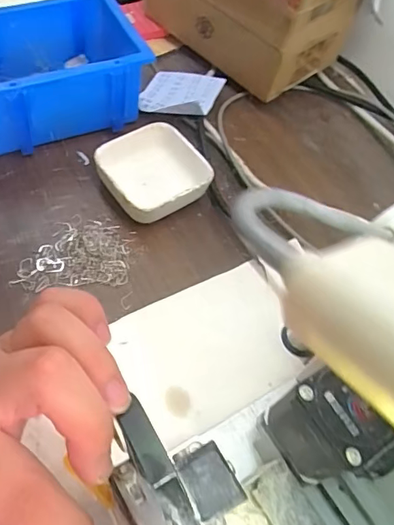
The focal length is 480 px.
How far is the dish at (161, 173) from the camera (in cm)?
41.5
